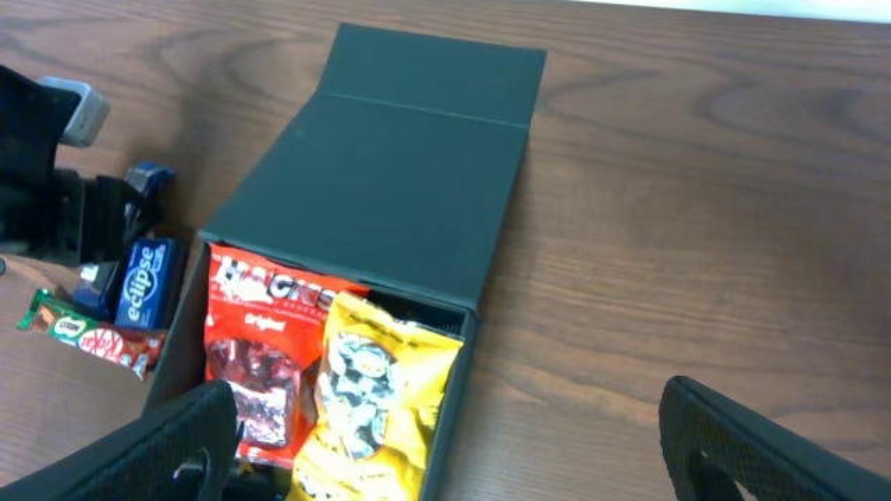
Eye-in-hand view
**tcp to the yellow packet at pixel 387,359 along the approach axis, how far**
Approximately 15.4 cm

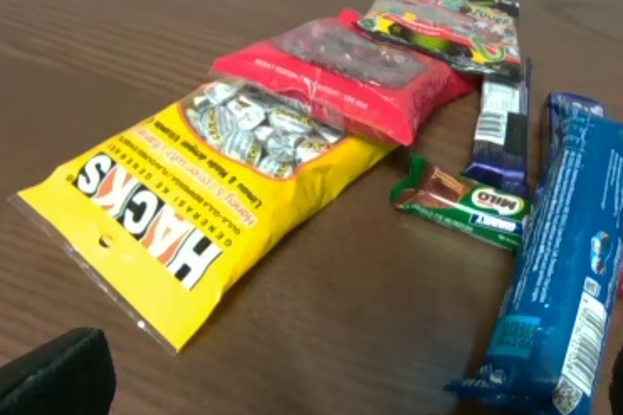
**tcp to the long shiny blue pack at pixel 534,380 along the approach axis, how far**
Approximately 7.4 cm

